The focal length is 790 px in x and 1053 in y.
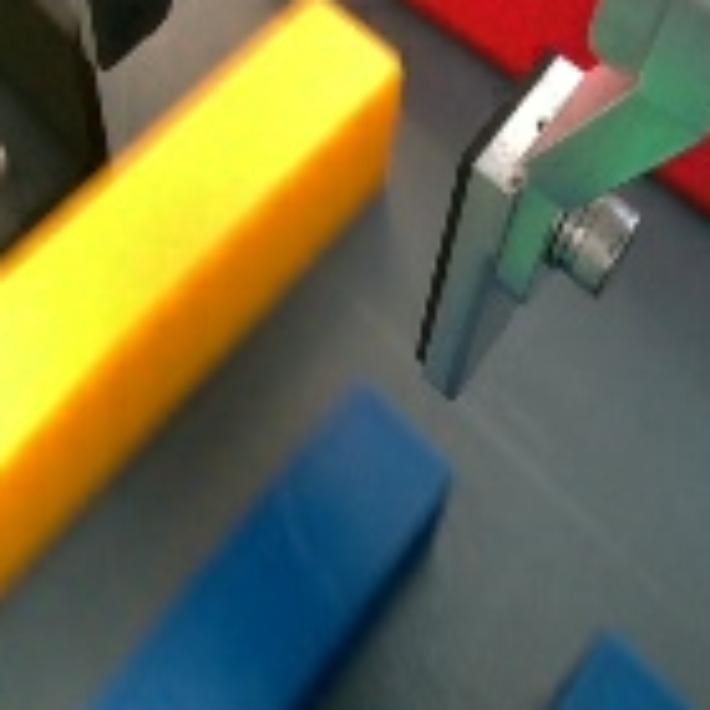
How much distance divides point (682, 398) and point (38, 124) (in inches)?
8.50

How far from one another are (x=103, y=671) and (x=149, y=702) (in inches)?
1.45

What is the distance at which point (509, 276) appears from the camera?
0.412 ft

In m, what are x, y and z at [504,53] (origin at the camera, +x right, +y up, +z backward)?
(0.052, 0.081, -0.292)

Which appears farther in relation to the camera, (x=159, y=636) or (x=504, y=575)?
(x=504, y=575)

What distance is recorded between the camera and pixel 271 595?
17.6cm

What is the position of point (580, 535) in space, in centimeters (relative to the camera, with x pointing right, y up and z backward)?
(5.9, -3.6, -22.3)

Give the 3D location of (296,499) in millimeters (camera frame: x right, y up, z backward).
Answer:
(-14, -25, -187)

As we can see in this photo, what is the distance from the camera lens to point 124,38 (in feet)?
0.54

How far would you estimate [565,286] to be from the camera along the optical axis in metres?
0.26

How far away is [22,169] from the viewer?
254 millimetres

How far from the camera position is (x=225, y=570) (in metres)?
0.18

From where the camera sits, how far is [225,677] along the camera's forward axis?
168mm

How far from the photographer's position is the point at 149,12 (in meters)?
0.17

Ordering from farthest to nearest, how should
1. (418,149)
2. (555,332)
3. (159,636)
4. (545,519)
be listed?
1. (418,149)
2. (555,332)
3. (545,519)
4. (159,636)

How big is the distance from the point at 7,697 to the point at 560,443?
0.517 ft

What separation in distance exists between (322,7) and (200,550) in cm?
13.2

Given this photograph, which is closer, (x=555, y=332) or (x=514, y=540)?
(x=514, y=540)

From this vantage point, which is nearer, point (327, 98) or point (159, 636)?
point (159, 636)

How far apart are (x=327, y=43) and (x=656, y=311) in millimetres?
118

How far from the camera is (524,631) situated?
0.691 feet

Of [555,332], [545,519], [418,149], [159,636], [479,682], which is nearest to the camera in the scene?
[159,636]

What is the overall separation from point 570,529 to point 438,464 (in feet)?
0.17
